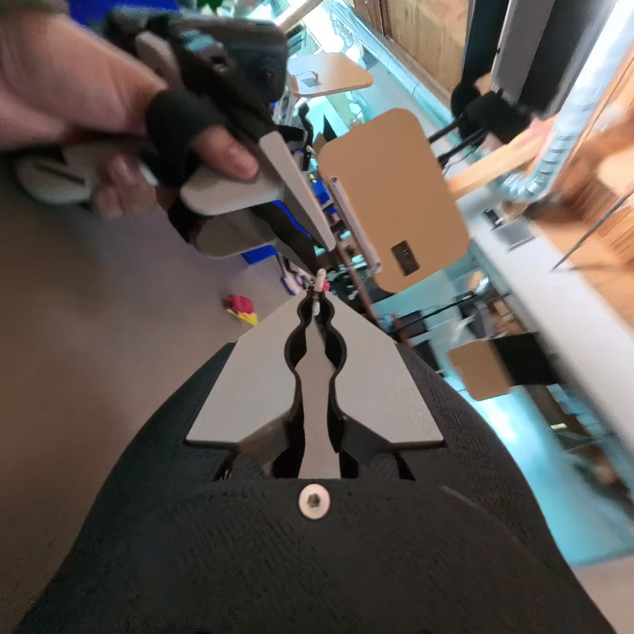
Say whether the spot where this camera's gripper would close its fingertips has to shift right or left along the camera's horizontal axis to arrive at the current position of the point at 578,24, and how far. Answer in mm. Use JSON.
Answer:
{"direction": "right", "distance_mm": 468}

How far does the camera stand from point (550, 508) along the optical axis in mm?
2931

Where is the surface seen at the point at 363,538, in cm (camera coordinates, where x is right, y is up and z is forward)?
(0.8, -3.8, 4.5)

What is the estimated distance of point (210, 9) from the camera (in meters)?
0.70

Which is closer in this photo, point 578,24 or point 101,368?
point 101,368

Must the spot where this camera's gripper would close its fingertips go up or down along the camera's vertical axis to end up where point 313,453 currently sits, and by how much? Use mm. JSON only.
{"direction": "down", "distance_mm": 163}

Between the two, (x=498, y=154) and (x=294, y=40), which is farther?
(x=498, y=154)

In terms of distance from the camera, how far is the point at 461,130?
1.67 metres

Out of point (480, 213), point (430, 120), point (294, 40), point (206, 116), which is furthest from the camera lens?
point (430, 120)

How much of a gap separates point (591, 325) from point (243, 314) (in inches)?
169.18

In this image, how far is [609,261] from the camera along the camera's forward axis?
10.172ft

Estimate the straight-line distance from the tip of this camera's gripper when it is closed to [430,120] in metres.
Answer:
5.61

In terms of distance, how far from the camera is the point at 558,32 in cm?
50.5

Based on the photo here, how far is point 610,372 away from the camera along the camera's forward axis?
292.0 cm

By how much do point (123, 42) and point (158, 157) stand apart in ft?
0.24

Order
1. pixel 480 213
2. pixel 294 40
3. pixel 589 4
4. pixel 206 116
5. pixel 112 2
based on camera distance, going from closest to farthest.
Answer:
pixel 206 116
pixel 112 2
pixel 589 4
pixel 294 40
pixel 480 213

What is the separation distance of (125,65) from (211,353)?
169 millimetres

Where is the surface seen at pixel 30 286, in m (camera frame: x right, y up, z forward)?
(-0.130, 0.014, 0.121)

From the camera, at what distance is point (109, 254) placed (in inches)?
6.64

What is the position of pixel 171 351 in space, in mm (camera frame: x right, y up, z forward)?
(-97, -23, 177)

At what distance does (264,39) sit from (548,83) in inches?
28.44

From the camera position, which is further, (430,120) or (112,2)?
(430,120)

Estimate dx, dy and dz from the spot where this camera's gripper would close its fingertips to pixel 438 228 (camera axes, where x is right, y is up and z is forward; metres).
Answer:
(0.263, 0.179, 0.423)

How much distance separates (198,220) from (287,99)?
29.37 inches

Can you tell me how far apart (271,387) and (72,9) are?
36.0cm

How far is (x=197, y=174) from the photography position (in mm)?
132

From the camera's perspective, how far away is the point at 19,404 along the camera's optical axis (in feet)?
0.33
